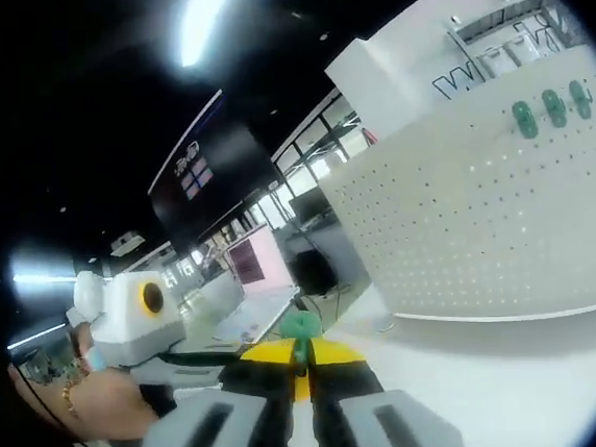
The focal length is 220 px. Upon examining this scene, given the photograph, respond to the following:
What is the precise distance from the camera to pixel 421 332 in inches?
14.34

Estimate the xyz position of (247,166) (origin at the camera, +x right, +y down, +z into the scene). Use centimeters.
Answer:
(-13.7, -15.7, 57.7)

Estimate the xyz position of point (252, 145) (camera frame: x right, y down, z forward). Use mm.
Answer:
(-120, -208, 552)

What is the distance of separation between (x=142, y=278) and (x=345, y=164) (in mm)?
354

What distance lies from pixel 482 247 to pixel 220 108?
70.0 cm

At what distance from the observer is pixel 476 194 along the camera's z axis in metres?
0.223

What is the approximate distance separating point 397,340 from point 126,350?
0.473 m

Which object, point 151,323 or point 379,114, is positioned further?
point 379,114

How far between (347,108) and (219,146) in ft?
11.686

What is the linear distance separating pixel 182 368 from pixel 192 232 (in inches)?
28.88

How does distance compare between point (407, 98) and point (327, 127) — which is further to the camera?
point (327, 127)

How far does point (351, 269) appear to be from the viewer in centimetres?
245.5

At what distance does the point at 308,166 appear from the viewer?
487.8 centimetres

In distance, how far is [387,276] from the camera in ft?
1.424

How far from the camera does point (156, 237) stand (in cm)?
512.8

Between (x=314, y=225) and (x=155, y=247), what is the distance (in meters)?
4.927

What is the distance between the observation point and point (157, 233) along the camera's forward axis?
201.64 inches

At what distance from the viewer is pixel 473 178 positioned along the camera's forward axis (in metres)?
0.218

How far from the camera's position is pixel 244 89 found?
8.052ft

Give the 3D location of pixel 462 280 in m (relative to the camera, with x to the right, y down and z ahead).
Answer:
(0.281, 0.094, 0.291)

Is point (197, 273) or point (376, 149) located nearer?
point (376, 149)

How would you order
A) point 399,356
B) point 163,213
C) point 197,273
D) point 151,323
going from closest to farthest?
point 151,323 < point 399,356 < point 163,213 < point 197,273

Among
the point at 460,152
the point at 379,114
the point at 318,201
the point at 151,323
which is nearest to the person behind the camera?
the point at 151,323
